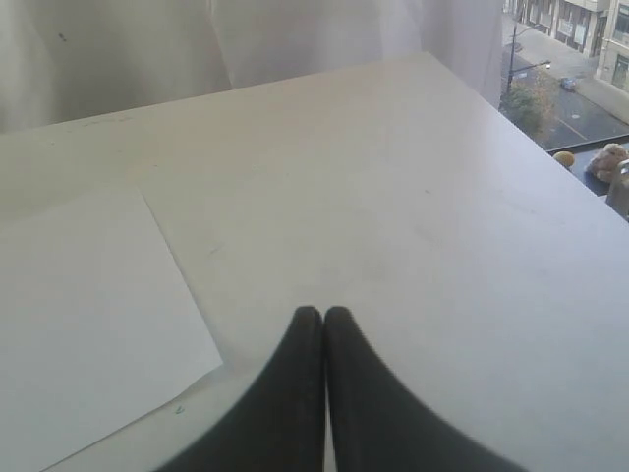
Centering the tool tip on the paper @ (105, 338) calls for a sideways translation of 14 centimeters to the left.
The remaining forward travel before the fingers are even with the paper is 19 centimeters.
